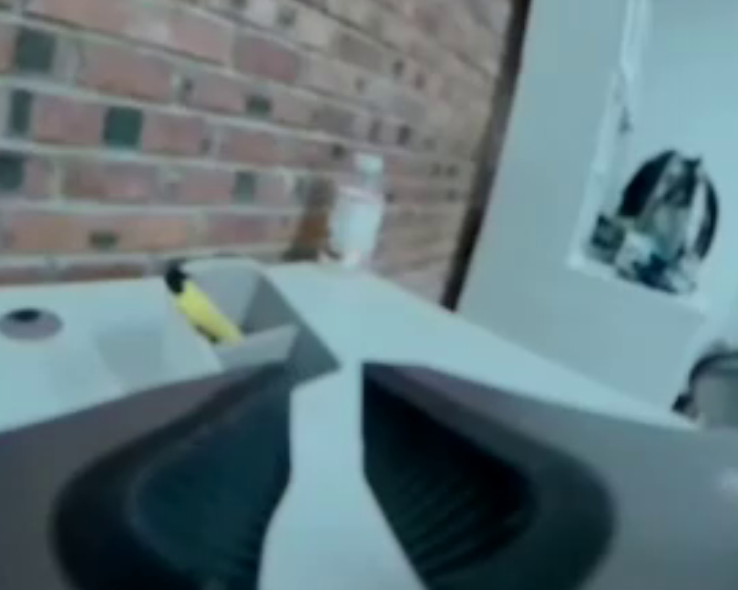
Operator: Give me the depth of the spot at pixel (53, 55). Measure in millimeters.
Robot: 261
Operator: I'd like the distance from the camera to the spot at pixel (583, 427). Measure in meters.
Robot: 0.067
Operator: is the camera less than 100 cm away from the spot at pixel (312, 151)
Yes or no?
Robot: yes
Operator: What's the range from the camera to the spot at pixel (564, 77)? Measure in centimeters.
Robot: 88.0
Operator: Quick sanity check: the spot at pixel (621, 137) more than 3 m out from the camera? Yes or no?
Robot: no
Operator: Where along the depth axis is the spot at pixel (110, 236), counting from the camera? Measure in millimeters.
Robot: 396
